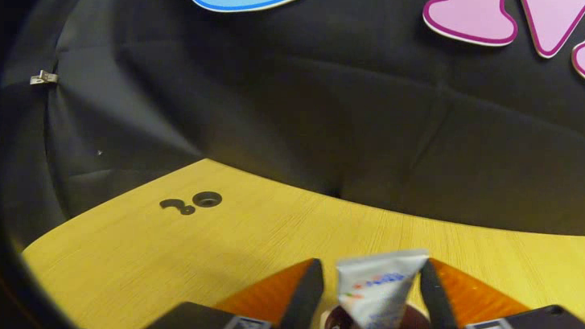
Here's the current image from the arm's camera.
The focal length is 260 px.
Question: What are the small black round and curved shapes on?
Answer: They are on the light wooden tabletop.

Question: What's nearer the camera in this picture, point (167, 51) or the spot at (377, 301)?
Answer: The spot at (377, 301)

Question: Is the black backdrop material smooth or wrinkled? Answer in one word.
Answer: Wrinkled

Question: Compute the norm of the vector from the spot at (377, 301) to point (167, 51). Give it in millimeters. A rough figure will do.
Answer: 540 mm

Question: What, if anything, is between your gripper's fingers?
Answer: A white item with blue and red printing is between my gripper's fingers.

